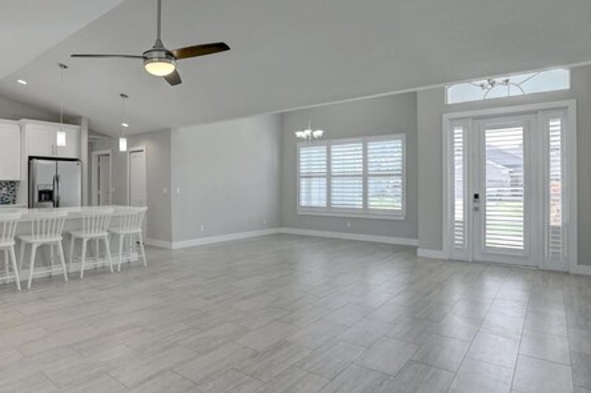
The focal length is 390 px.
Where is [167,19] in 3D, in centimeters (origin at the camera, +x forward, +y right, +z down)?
(399, -137, -189)

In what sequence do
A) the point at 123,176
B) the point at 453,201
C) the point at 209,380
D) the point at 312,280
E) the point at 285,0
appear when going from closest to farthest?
1. the point at 209,380
2. the point at 285,0
3. the point at 312,280
4. the point at 453,201
5. the point at 123,176

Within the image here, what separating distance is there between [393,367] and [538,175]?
4.57 metres

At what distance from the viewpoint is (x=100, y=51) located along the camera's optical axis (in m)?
4.86

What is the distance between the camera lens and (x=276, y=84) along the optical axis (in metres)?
5.32

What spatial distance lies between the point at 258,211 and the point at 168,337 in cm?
671

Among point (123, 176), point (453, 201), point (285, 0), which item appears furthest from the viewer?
point (123, 176)

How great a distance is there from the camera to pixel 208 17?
155 inches

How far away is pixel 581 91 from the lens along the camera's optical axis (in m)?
5.92

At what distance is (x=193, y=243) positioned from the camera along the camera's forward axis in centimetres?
820

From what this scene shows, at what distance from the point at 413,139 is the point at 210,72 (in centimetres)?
496

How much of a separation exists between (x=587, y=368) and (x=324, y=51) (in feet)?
11.7

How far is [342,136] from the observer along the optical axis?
31.2 ft

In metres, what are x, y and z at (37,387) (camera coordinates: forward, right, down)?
(2.38, -1.66, 1.23)

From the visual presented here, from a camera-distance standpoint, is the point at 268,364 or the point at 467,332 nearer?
the point at 268,364

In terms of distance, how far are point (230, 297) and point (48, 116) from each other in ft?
20.9

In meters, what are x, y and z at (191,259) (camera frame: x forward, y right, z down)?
(6.71, -1.84, 1.09)

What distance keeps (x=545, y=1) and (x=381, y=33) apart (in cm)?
129

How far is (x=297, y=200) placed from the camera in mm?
10322

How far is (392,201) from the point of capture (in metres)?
8.87

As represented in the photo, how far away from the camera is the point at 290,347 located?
126 inches

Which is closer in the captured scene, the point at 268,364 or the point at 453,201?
the point at 268,364

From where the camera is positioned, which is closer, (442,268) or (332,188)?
(442,268)
